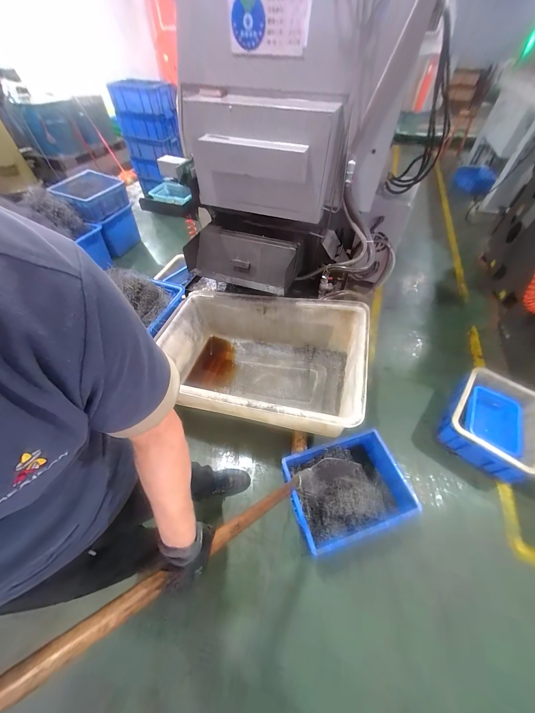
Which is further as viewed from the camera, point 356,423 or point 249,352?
point 249,352

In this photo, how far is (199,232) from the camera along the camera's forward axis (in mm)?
1393

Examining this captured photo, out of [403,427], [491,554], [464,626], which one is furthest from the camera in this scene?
[403,427]

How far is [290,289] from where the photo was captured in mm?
1666

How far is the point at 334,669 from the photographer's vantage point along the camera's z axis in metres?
0.80

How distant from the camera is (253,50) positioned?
2.939 feet

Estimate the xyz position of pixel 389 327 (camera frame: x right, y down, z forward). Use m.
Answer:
(0.868, -0.203, 1.771)

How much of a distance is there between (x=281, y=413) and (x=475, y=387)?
1079mm

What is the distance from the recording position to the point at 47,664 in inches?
12.48

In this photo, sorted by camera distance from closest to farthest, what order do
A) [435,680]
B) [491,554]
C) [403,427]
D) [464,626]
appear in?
[435,680]
[464,626]
[491,554]
[403,427]

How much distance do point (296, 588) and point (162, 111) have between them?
123.97 inches

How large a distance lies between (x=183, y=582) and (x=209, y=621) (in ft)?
0.52

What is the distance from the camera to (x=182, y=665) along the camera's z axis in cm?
81.8

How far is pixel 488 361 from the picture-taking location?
65.09 inches

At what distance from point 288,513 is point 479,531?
79.0 cm

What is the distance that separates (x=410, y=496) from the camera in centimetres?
101.4

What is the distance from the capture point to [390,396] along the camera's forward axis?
151.9 centimetres

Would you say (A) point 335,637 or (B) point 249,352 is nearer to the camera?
(A) point 335,637

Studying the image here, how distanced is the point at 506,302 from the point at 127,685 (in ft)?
8.91

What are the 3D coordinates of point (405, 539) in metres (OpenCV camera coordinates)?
(0.574, 0.762, 1.040)

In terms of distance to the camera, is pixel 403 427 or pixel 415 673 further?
pixel 403 427

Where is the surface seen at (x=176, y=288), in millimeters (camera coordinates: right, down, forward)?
(-552, -410, 1512)

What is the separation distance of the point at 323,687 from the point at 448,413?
4.110 feet
